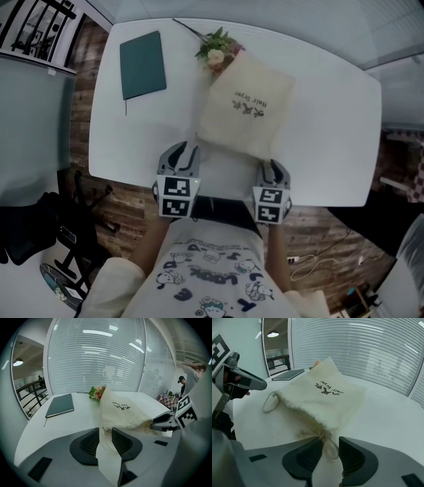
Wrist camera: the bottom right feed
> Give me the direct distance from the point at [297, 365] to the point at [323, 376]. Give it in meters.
0.522
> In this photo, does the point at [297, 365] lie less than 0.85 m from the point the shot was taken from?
Yep
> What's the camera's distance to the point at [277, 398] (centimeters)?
22.3
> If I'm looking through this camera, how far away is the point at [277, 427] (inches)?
5.3
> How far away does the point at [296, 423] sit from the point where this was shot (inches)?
5.6
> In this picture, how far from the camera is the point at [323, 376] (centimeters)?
28.4
